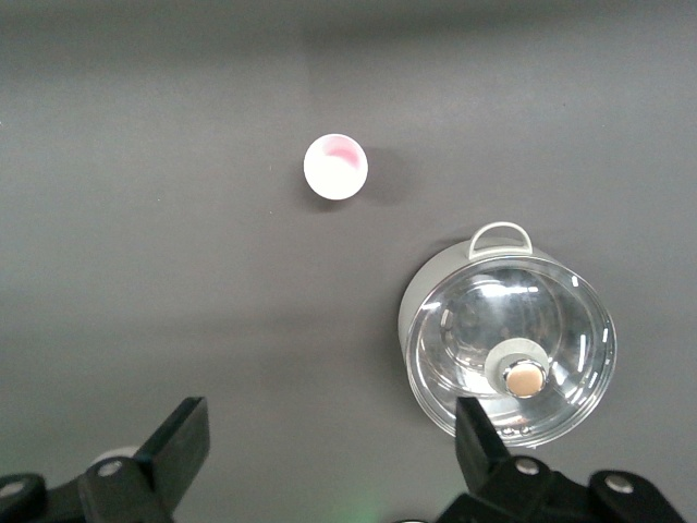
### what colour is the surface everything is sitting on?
the surface is grey.

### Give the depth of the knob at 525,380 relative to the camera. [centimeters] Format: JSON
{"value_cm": 43.3}

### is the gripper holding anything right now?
no, the gripper doesn't seem to be holding anything, its jaws are open.

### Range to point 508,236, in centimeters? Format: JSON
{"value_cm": 58.6}

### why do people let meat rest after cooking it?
resting lets the juices settle back into the meat so fewer run out when you cut it.

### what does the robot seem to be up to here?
probably reaching for the pot or its lid

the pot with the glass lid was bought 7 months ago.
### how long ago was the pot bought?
7 months ago

